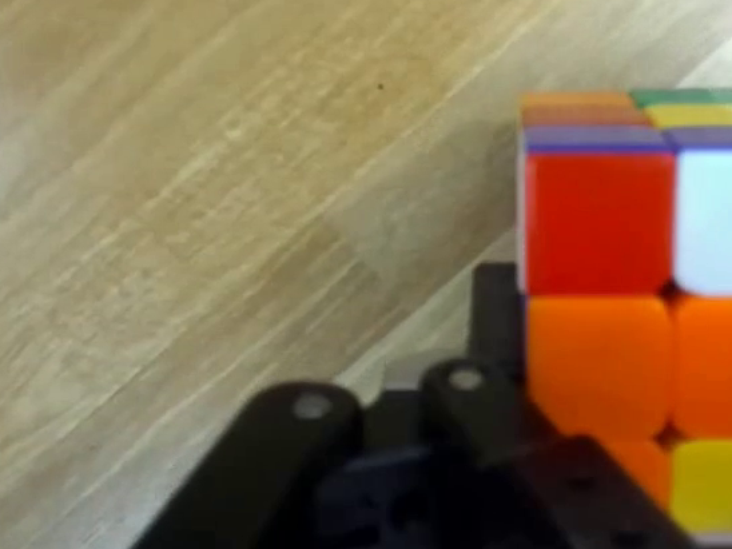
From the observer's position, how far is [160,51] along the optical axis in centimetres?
19.9

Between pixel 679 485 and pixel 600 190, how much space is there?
4.3 centimetres

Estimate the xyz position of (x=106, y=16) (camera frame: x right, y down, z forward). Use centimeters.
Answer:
(-5.1, -5.1, 20.1)

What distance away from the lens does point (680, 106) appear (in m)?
0.16

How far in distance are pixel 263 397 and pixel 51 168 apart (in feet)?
0.34

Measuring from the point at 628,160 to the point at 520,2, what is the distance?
71mm

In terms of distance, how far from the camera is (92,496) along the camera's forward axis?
0.693 ft

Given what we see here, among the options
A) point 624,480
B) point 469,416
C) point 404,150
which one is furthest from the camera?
point 404,150

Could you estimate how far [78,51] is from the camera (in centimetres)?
20.3

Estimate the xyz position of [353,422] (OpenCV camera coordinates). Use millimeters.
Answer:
(-1, 17, 118)

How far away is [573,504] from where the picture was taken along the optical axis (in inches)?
3.65

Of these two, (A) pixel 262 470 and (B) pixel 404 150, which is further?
(B) pixel 404 150

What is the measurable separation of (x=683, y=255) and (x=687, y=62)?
6.7 cm

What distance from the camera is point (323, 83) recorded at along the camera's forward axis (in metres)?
0.19

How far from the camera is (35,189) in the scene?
0.21 metres

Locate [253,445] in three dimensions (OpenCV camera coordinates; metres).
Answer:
(-0.012, 0.019, 0.113)

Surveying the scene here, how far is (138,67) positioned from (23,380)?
6.7 centimetres

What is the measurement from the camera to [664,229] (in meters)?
0.12

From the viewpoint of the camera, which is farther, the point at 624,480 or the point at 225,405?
the point at 225,405

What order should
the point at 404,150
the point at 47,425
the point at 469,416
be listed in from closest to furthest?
the point at 469,416 < the point at 404,150 < the point at 47,425

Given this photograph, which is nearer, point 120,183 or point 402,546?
point 402,546

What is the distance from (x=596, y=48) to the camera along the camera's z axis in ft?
0.59

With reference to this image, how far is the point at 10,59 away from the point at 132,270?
0.05 m
